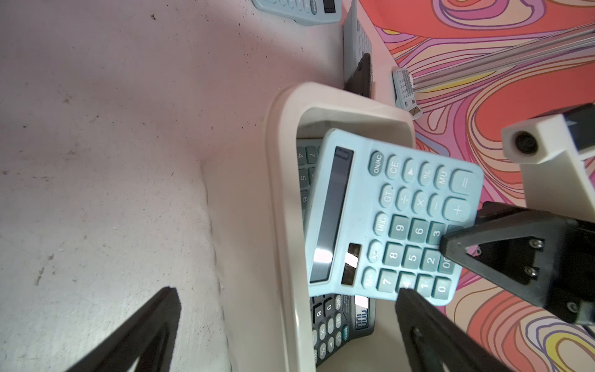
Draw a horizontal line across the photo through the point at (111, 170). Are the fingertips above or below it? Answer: below
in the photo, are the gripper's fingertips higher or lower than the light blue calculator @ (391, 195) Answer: lower
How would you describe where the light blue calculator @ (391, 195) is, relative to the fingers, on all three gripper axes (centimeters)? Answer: right 7.4 centimeters, then up 0.5 centimeters, then forward 8.1 centimeters
